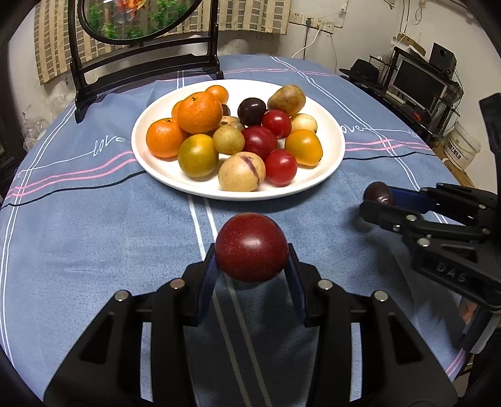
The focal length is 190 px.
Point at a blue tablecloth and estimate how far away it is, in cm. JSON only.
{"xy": [94, 235], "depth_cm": 13.3}
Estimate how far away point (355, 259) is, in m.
0.145
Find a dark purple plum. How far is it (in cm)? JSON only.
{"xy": [378, 193], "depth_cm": 13.1}
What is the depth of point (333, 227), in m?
0.165
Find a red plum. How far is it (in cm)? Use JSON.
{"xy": [252, 247], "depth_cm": 9.5}
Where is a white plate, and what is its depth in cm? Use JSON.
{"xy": [329, 157], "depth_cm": 19.4}
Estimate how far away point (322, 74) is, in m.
0.447
